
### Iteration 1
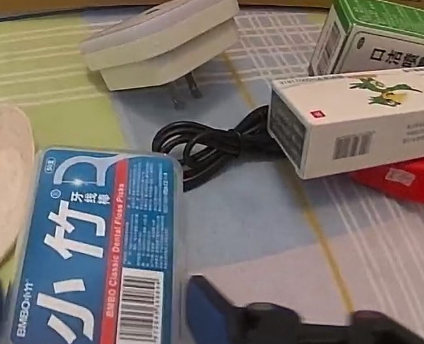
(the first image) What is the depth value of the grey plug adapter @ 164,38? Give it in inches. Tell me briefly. 7.5 inches from the camera.
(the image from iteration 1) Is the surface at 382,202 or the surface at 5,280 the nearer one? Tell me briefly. It's the surface at 5,280.

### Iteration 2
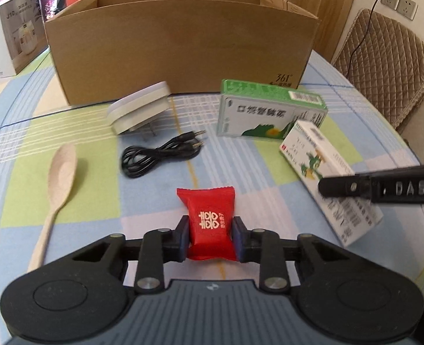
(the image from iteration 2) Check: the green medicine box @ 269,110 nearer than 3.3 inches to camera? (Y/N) N
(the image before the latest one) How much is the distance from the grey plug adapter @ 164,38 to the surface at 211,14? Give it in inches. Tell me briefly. Around 1.1 inches, point to point.
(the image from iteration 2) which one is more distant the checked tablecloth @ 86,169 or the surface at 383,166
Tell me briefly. I'd go with the surface at 383,166.
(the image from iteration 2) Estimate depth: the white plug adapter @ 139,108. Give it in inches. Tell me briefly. Maybe 7.3 inches.
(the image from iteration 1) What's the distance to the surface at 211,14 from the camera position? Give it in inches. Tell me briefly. 8.1 inches from the camera.
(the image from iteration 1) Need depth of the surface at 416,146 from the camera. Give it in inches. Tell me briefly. Estimated at 8.1 inches.
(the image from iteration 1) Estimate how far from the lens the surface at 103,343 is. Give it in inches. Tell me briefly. It's about 5.3 inches away.
